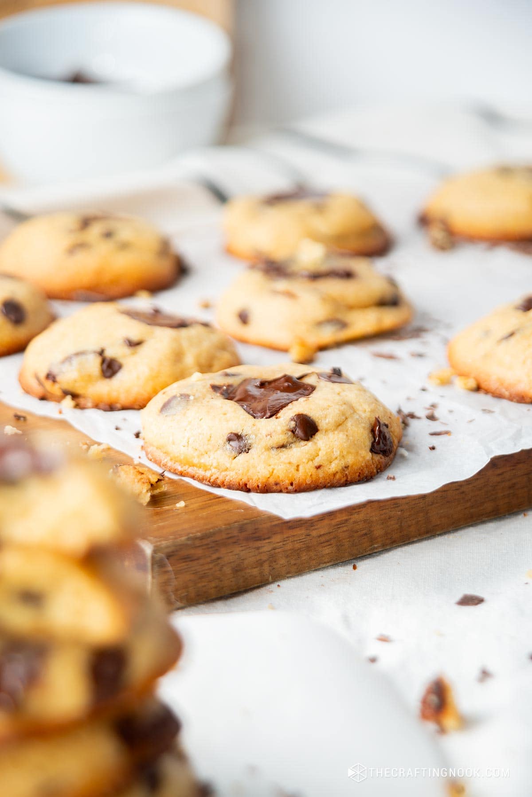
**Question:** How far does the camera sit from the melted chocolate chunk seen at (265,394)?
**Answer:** 0.382 m.

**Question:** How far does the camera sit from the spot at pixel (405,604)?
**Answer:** 0.345 m.

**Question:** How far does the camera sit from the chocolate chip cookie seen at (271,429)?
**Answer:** 0.366 m.

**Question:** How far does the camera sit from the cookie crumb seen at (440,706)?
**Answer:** 0.305 m.

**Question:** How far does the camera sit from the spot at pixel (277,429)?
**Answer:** 0.366 m.

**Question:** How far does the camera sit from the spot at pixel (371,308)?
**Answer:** 0.467 m.

